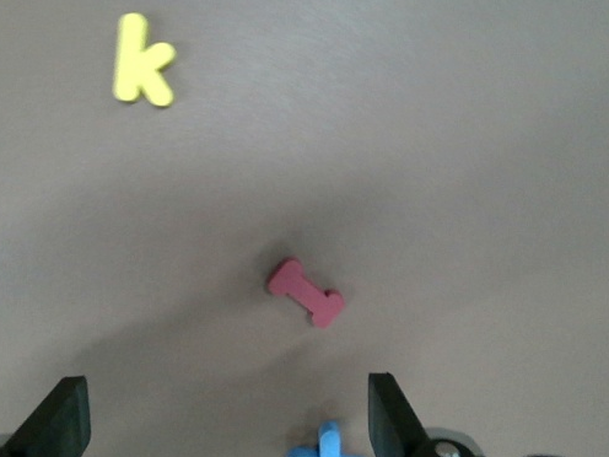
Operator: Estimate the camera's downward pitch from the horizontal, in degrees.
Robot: 77
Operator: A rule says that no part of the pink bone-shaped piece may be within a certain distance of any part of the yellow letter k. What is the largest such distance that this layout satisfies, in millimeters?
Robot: 79
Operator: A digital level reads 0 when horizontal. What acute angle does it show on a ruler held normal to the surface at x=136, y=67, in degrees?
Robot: 86
